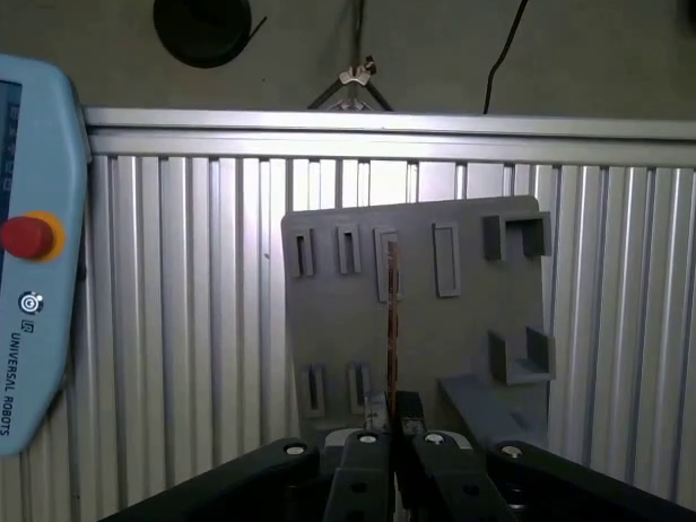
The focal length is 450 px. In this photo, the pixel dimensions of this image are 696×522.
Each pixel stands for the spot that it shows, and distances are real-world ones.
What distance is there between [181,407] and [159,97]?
0.979 metres

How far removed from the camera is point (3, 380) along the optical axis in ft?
1.076

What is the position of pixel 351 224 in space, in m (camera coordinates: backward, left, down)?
(-0.343, -0.003, -0.028)

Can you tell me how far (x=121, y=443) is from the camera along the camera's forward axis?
36.9 cm

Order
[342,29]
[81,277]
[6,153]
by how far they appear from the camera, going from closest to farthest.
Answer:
[6,153] < [81,277] < [342,29]

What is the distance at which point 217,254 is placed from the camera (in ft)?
1.179

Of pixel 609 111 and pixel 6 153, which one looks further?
pixel 609 111

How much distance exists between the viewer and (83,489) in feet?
1.205

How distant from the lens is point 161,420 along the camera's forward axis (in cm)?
36.5

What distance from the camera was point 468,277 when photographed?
35.7 cm

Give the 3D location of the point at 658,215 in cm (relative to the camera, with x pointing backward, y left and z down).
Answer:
(-36.5, -25.8, -3.8)

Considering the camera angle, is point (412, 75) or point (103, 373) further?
point (412, 75)

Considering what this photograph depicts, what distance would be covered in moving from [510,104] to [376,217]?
37.27 inches

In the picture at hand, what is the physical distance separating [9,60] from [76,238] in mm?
128

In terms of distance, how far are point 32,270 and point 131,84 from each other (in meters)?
0.964

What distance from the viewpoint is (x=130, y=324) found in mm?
360

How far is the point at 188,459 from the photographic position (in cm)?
36.8

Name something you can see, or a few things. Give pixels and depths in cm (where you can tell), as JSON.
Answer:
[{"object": "grey fixture plate", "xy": [466, 331], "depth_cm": 36.0}, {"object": "ram", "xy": [391, 322]}, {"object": "teach pendant", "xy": [26, 277], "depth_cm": 32.2}]
